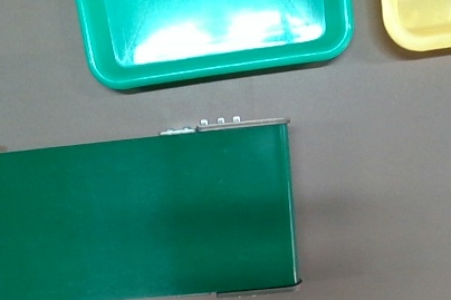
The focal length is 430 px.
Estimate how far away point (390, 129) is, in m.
0.443
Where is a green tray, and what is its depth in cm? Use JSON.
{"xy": [178, 12], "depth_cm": 42.0}
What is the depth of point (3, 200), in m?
0.387
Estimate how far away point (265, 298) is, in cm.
48.6
